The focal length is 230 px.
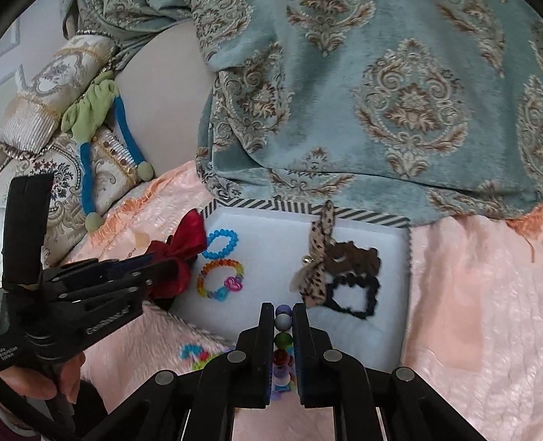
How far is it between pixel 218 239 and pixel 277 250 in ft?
0.35

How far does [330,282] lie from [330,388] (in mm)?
207

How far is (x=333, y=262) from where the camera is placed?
272 mm

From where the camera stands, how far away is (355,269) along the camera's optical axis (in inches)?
10.26

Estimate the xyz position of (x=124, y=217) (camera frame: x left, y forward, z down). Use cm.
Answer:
(37.3, 51.1, -1.9)

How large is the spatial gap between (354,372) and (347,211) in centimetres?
28.3

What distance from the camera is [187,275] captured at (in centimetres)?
19.7

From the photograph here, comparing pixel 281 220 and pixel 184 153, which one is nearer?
pixel 281 220

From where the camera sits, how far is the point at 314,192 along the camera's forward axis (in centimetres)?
41.9

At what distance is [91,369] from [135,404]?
33.0cm

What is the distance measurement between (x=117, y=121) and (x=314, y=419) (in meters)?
1.03

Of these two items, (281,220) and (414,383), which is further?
(281,220)

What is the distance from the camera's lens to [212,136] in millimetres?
502

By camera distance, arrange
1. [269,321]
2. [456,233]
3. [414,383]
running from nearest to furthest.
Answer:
[414,383]
[269,321]
[456,233]

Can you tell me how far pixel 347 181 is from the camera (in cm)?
39.6

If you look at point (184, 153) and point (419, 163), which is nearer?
point (419, 163)

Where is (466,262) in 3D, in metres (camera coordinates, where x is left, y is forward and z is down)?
(-0.268, 0.235, 0.047)

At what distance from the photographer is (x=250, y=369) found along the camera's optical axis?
2.68 inches

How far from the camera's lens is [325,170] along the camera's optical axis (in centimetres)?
42.4

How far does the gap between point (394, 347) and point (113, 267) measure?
268 millimetres

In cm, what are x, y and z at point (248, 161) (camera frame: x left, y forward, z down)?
(5.3, 52.4, -13.6)

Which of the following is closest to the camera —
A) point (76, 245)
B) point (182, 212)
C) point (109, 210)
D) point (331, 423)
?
point (331, 423)

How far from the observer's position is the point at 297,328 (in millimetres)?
92
